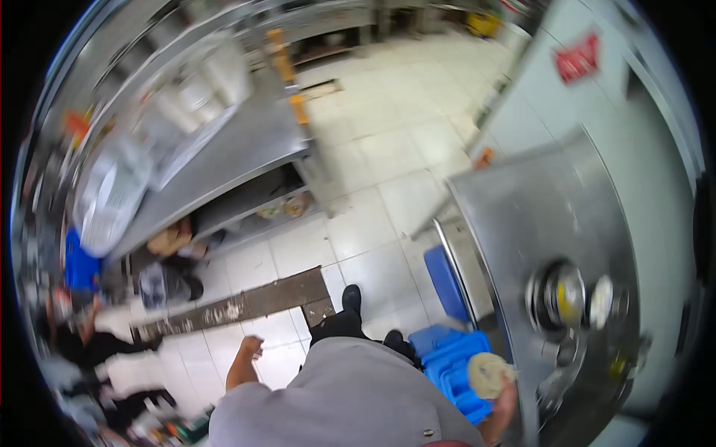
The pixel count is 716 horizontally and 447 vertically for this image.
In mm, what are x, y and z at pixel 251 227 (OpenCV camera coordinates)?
(-701, -10, 1333)

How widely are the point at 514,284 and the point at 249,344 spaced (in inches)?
32.23

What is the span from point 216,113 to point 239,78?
16.4 centimetres

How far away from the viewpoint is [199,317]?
1.34 m

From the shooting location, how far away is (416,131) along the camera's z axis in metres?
1.60

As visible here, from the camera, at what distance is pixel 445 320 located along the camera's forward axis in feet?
4.11

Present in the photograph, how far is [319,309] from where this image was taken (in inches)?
53.26

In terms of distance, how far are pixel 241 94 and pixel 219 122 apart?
133 millimetres

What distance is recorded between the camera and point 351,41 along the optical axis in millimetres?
1642

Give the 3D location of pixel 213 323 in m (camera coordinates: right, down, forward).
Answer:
(-1.143, 0.728, 1.377)

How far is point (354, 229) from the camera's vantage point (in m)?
1.47

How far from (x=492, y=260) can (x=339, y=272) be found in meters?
0.99

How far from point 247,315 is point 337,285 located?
2.287ft

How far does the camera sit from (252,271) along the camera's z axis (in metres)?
1.42

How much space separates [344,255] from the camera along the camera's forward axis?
1418mm

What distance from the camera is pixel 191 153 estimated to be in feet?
2.20

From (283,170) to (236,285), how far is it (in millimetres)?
980

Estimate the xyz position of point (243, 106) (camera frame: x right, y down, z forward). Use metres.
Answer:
(-0.446, -0.460, 0.679)
